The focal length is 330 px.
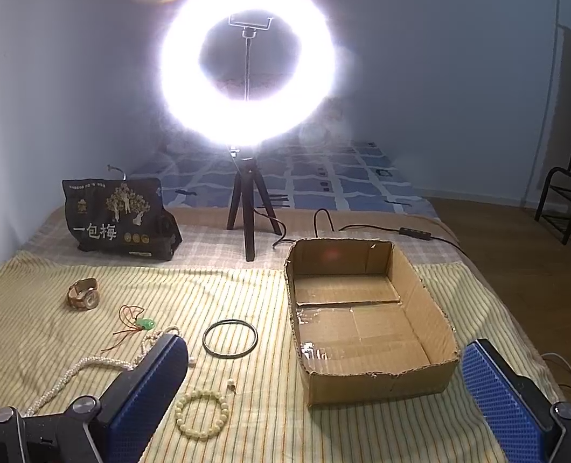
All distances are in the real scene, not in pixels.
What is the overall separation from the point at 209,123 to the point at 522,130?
2024 millimetres

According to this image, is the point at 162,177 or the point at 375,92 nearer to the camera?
the point at 162,177

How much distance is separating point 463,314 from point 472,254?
101.6 cm

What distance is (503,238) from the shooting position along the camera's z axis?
1.422 metres

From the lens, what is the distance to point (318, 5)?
4.774 feet

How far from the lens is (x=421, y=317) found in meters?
0.394

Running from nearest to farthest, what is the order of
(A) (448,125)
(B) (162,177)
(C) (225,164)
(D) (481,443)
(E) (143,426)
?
(E) (143,426), (D) (481,443), (B) (162,177), (C) (225,164), (A) (448,125)

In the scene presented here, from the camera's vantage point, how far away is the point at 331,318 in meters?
0.433

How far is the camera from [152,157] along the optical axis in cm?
130.4

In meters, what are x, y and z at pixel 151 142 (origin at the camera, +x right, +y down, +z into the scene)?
(-0.572, -0.374, 1.282)

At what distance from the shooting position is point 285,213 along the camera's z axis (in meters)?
0.758

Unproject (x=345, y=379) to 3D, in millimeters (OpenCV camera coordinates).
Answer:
(52, 136, 279)

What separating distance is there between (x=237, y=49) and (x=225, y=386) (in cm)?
49.1

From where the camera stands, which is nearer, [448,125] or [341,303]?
[341,303]

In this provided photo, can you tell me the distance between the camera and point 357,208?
84.5cm

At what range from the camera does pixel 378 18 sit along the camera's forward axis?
146.3 cm

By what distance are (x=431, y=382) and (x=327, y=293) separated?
215mm
